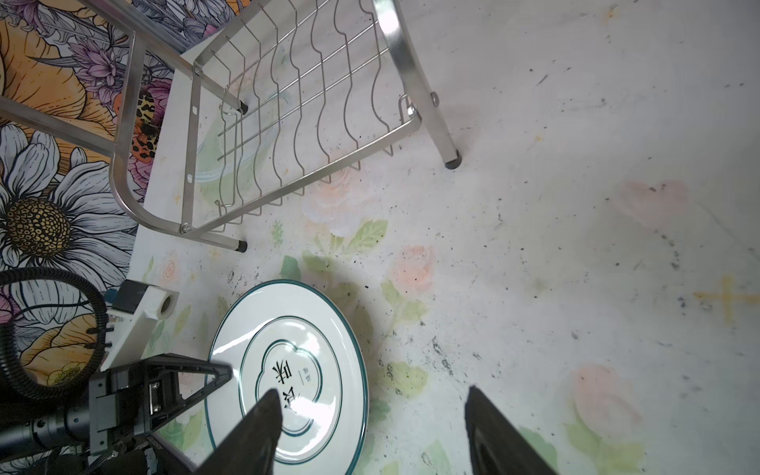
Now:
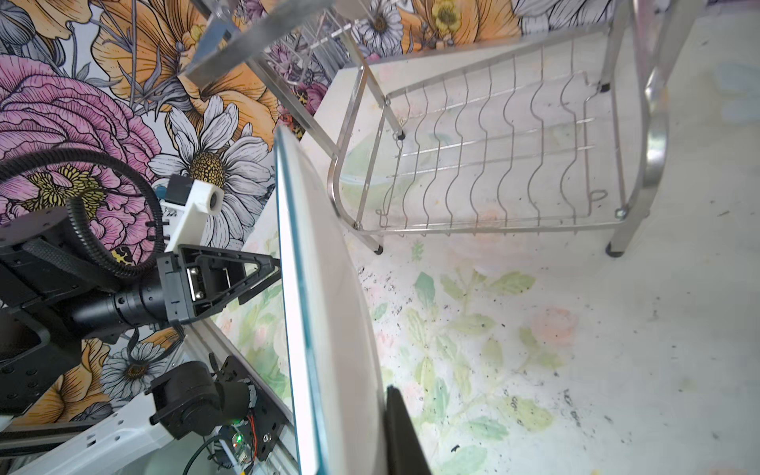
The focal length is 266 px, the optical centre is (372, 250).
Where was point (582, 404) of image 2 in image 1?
[450, 349]
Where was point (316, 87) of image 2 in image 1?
[160, 84]
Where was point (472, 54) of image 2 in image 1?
out of view
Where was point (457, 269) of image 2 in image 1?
[316, 240]
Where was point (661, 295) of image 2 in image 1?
[502, 194]
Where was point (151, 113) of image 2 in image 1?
out of view
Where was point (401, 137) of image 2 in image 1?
[244, 109]
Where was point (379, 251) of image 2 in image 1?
[241, 247]
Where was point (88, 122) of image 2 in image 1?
out of view
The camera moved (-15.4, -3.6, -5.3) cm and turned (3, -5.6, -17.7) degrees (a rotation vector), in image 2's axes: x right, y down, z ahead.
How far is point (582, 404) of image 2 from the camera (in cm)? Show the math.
Match in image 1: (450, 349)
Lens distortion: small, but non-square pixels can throw off triangulation
Depth ≈ 27.1 cm
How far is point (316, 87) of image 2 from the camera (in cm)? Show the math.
Match in image 1: (160, 84)
Lens distortion: small, but non-square pixels can throw off triangulation
Depth ≈ 77.1 cm
